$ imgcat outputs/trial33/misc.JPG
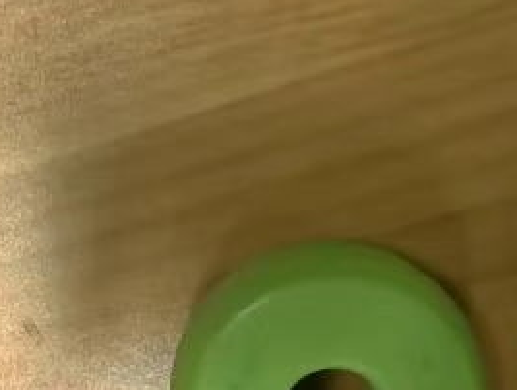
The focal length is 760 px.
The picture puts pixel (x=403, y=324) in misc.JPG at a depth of 120 millimeters.
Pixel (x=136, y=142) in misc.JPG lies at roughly 133 millimeters from the camera.
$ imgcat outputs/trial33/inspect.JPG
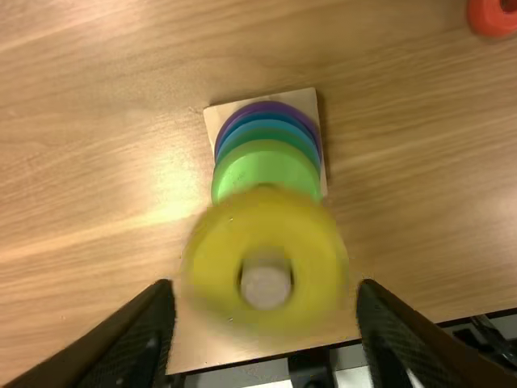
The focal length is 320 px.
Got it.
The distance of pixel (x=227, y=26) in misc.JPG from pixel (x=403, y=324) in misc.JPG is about 58 millimeters.
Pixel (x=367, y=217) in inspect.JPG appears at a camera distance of 279 millimeters.
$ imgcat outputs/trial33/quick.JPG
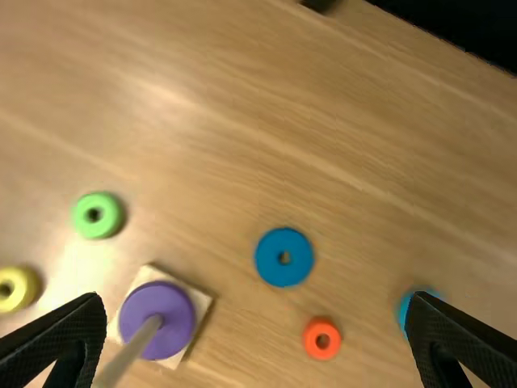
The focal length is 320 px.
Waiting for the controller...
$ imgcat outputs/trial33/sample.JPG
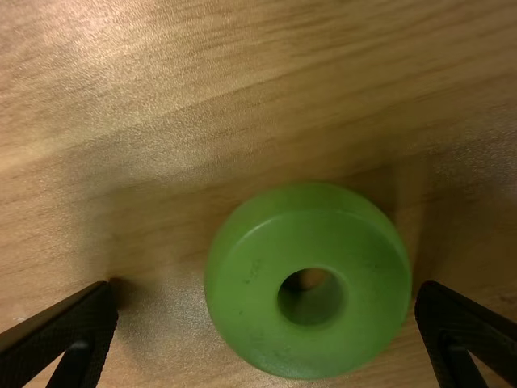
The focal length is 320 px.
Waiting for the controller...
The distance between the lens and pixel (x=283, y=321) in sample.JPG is 77 millimeters.
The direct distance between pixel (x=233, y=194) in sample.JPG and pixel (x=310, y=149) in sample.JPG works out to 24 millimeters.
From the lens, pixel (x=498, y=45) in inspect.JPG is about 231 millimeters away.
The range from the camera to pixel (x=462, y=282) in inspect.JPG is 298 millimeters.
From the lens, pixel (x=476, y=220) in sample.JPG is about 91 millimeters away.
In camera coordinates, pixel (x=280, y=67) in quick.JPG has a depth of 393 millimeters.
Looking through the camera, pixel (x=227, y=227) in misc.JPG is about 136 millimeters away.
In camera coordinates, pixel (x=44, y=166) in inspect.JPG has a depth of 270 millimeters.
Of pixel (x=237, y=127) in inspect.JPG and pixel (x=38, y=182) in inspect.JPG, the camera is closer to pixel (x=237, y=127) in inspect.JPG.
